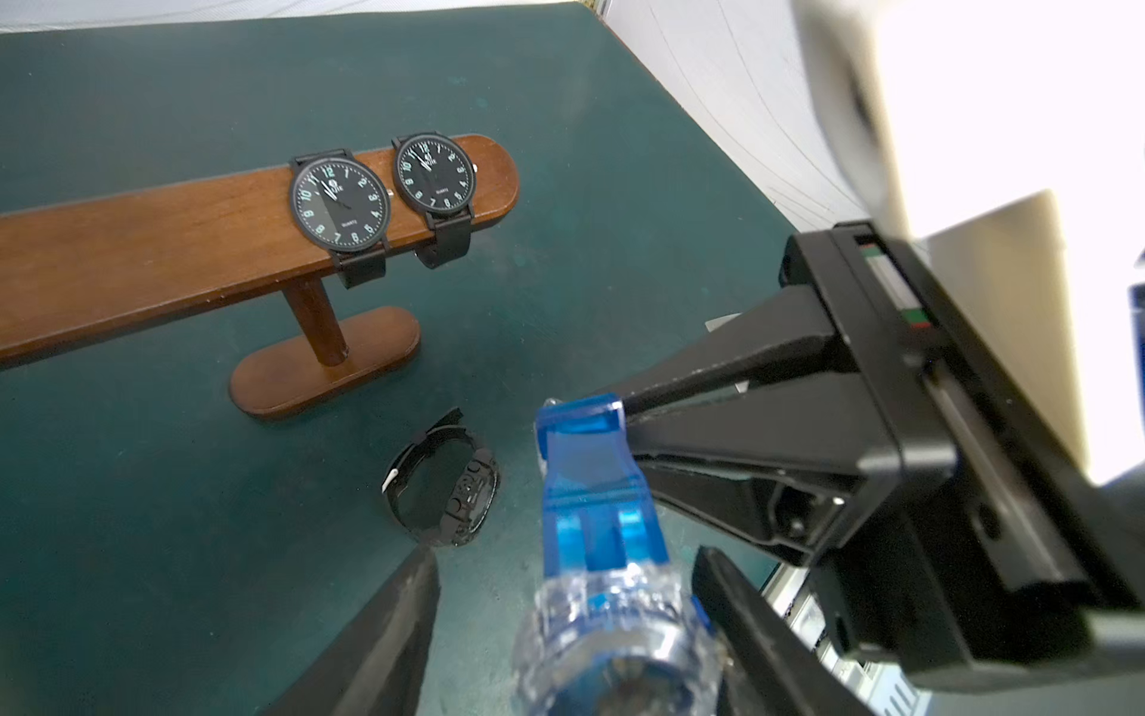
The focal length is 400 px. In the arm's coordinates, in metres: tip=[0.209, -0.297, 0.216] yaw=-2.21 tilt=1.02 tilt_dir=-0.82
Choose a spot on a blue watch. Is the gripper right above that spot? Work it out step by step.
Blue watch: pixel (588, 496)
Going straight down, the gripper lands at: (565, 571)
Error right in the picture ≈ -0.003 m
Error up in the picture ≈ 0.012 m
Picture right, in the arm's axes = (cos(yaw), sin(yaw)) = (cos(-2.21), sin(-2.21)) = (-0.597, -0.803)
Picture up, in the arm's axes = (-sin(yaw), cos(yaw)) = (0.803, -0.597)
Move = error right × picture right + error up × picture up = -0.003 × (-0.597, -0.803) + 0.012 × (0.803, -0.597) = (0.011, -0.005) m
Goal = tip + move = (0.209, -0.297) + (0.011, -0.005) = (0.220, -0.302) m
Distance to move = √(0.011² + (-0.005)²) = 0.012 m
Lined up (within 0.02 m)? 0.012 < 0.02, so yes
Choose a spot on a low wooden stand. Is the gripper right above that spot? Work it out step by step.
Low wooden stand: pixel (185, 241)
Going straight down, the gripper lands at: (565, 571)
Error right in the picture ≈ -0.141 m
Error up in the picture ≈ 0.107 m
Picture right, in the arm's axes = (cos(yaw), sin(yaw)) = (cos(-2.21), sin(-2.21)) = (-0.597, -0.803)
Picture up, in the arm's axes = (-sin(yaw), cos(yaw)) = (0.803, -0.597)
Move = error right × picture right + error up × picture up = -0.141 × (-0.597, -0.803) + 0.107 × (0.803, -0.597) = (0.170, 0.049) m
Goal = tip + move = (0.209, -0.297) + (0.170, 0.049) = (0.379, -0.248) m
Distance to move = √(0.170² + 0.049²) = 0.177 m
Lined up (within 0.02 m)? 0.177 ≥ 0.02, so no
